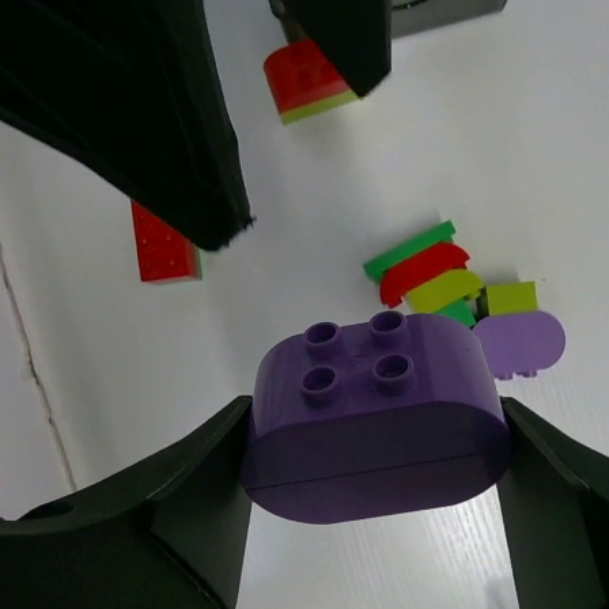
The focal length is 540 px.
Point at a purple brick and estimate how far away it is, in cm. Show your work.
Position in the image: (378, 413)
Edge pixels: (249, 434), (498, 396)
Apparent span = sqrt((498 - 249)**2 + (434 - 396)**2) = 252 px
Real span ~ 5.6 cm
Depth = focal length * real span / apparent span = 540 * 5.6 / 252 = 12.0 cm
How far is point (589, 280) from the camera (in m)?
0.373
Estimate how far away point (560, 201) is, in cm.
37.3
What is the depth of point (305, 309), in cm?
37.1
